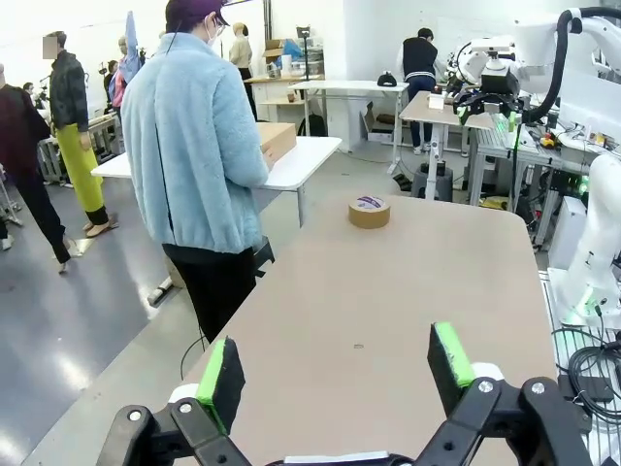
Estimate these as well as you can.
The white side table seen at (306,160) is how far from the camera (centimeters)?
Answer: Roughly 136.9 centimeters.
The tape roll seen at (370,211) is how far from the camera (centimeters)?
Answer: Roughly 85.4 centimeters.
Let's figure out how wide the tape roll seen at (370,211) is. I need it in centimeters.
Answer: Roughly 10.6 centimeters.
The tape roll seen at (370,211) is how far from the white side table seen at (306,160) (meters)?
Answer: Roughly 0.590 meters.
